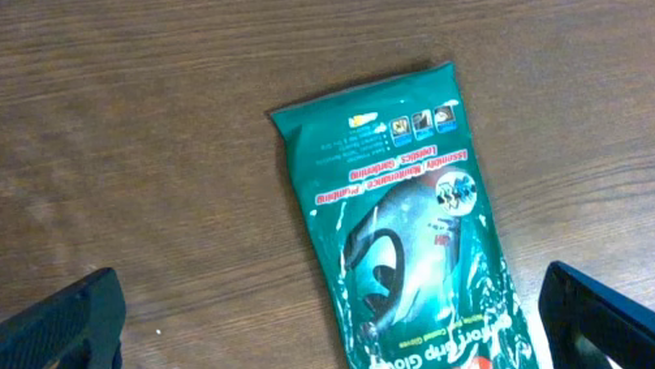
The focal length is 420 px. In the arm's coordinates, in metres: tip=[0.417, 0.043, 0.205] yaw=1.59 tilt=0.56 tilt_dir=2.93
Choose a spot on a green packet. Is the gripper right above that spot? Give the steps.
Green packet: pixel (378, 138)
Where the gripper would land: (290, 213)
Error right in the picture ~ 0.060 m
Error up in the picture ~ 0.054 m
Picture right, in the arm's axes = (cos(yaw), sin(yaw)) = (cos(1.59), sin(1.59)) = (-0.019, 1.000)
Picture up, in the arm's axes = (-sin(yaw), cos(yaw)) = (-1.000, -0.019)
Move = error right * picture right + error up * picture up = 0.060 * (-0.019, 1.000) + 0.054 * (-1.000, -0.019) = (-0.055, 0.059) m
New position = tip + move = (0.417, 0.043) + (-0.055, 0.059) = (0.362, 0.102) m
Distance to move = sqrt((-0.055)**2 + 0.059**2) = 0.081 m
Lined up (within 0.02 m)? 0.081 >= 0.02, so no
